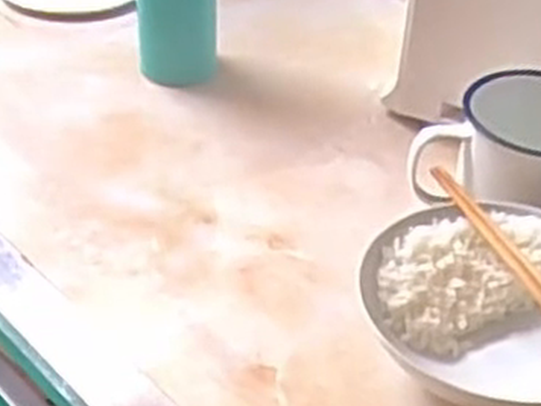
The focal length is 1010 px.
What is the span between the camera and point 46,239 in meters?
0.66

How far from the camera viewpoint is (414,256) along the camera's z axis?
1.882ft

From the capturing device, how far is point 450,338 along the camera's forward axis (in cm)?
56.6

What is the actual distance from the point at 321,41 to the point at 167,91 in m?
0.14

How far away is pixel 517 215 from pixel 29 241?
307mm

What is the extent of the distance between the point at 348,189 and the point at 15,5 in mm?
377

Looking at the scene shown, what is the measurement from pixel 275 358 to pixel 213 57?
315mm

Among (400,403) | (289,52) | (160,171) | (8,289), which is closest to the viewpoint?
(400,403)

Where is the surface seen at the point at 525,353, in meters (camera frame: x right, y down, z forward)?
(0.141, 0.083, 0.558)

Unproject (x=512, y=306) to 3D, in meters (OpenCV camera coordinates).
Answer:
(0.139, 0.059, 0.579)

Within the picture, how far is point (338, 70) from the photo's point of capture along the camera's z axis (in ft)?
2.70

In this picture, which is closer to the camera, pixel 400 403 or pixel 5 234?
pixel 400 403

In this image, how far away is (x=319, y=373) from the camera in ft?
1.86

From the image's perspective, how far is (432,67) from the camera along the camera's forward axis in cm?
73.1

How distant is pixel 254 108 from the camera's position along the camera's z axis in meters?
0.79

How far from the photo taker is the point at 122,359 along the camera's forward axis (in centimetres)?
57.4

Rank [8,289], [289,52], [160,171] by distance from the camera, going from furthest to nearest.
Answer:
[289,52] → [160,171] → [8,289]

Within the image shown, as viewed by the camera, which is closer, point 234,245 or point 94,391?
point 94,391

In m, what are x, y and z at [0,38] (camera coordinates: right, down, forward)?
(-0.227, -0.138, 0.856)

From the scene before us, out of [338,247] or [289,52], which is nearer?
[338,247]

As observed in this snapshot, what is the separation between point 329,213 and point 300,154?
0.07 meters

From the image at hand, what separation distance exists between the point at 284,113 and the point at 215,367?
0.27 m

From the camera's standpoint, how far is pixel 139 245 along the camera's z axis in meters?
0.65
